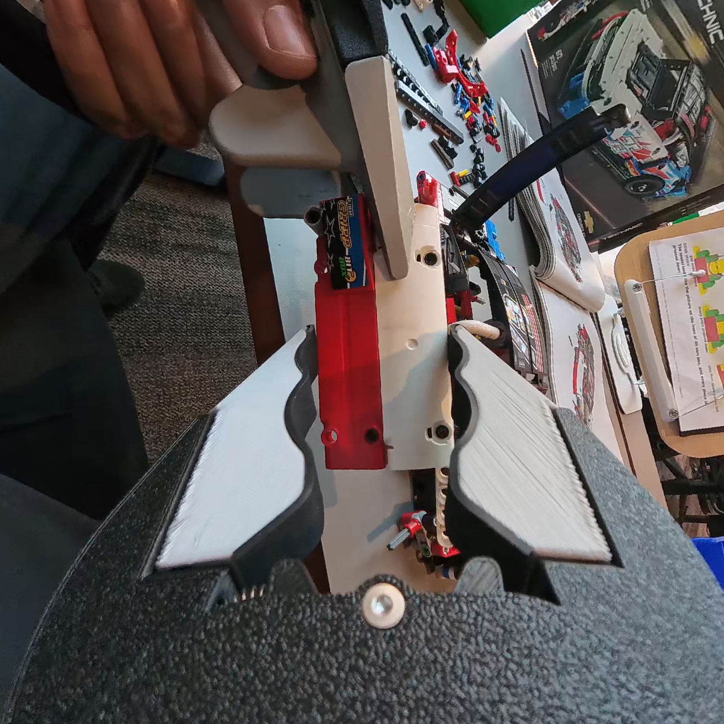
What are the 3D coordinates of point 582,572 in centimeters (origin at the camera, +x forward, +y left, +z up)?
(5.7, -3.6, -3.4)

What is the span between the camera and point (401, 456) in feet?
0.423

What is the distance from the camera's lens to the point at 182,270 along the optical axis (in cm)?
87.5

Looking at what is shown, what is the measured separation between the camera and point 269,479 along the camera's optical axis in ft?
0.249

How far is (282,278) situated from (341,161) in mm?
89

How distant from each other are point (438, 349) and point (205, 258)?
91.2cm

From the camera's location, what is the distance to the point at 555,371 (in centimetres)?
42.3

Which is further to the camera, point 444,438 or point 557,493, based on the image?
point 444,438

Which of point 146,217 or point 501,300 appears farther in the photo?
point 146,217

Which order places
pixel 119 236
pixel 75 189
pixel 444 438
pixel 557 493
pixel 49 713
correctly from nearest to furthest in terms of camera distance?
pixel 49 713, pixel 557 493, pixel 444 438, pixel 75 189, pixel 119 236

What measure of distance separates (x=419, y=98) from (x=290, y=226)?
0.225 m

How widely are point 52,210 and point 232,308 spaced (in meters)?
0.644

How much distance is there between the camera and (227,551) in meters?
0.063

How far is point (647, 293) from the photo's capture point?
52.3 centimetres

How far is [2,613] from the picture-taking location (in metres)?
0.180

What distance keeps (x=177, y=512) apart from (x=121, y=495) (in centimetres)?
33.1

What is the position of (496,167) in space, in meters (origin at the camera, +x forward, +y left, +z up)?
(0.452, -0.168, 0.239)

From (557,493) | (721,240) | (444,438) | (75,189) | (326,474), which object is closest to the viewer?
(557,493)

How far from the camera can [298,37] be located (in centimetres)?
11.5

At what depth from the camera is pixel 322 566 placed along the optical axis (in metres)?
0.181

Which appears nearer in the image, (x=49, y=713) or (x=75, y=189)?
(x=49, y=713)

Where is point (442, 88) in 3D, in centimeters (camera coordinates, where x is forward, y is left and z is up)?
(39.8, -8.8, 29.3)

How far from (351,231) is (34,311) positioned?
0.316 m
